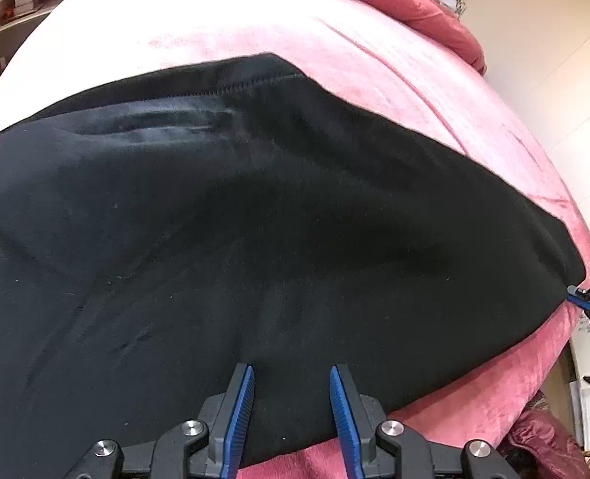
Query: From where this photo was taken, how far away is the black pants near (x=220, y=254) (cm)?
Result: about 14.2 centimetres
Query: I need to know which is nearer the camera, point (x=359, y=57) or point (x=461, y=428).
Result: point (x=461, y=428)
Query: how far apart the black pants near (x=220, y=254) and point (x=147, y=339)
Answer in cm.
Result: about 5.3 centimetres
